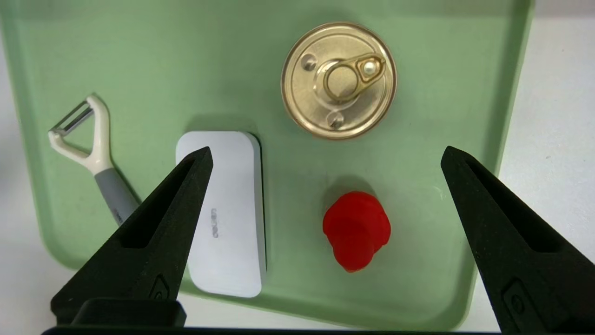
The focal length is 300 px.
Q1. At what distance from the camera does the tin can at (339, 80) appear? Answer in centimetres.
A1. 17.3 cm

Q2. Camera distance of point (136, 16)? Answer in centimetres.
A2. 22.7 cm

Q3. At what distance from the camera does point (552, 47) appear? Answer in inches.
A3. 7.0 in

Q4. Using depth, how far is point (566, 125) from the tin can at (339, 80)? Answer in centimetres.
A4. 14.5 cm

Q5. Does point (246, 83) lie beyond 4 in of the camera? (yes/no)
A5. yes

